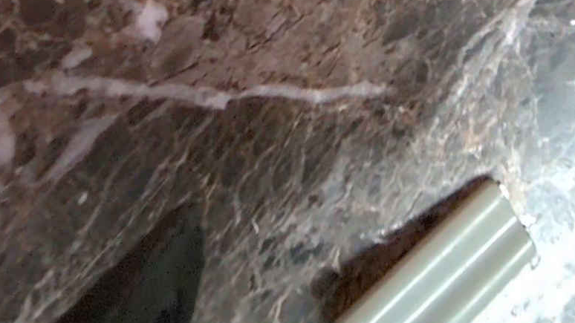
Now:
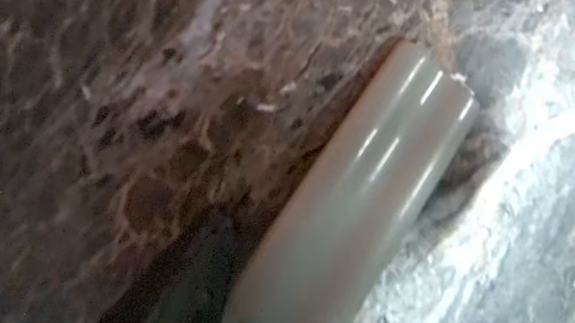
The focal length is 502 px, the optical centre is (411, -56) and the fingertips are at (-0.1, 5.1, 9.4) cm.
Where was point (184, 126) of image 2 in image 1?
[322, 254]
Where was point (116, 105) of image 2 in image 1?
[276, 238]
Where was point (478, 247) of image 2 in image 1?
out of view
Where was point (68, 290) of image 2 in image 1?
out of view
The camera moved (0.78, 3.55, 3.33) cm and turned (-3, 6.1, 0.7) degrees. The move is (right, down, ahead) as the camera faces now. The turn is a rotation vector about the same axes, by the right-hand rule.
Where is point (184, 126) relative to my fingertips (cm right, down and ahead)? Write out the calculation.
Match in image 1: (322, 254)
Lens distortion: small, but non-square pixels can throw off triangulation
Depth by eye ~ 9.6 cm
Right of the camera ~ -4.3 cm
Down from the camera ~ 3.3 cm
Offset = (right, down, depth) - fingertips = (-4.3, 3.3, 9.6) - (-0.1, 5.1, 9.4) = (-4.2, -1.8, 0.2) cm
Between the fingers? maybe
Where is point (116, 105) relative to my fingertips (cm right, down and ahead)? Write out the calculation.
Match in image 1: (276, 238)
Lens distortion: small, but non-square pixels can throw off triangulation
Depth by eye ~ 9.3 cm
Right of the camera ~ -5.5 cm
Down from the camera ~ 2.8 cm
Offset = (right, down, depth) - fingertips = (-5.5, 2.8, 9.3) - (-0.1, 5.1, 9.4) = (-5.4, -2.3, -0.1) cm
Between the fingers? no
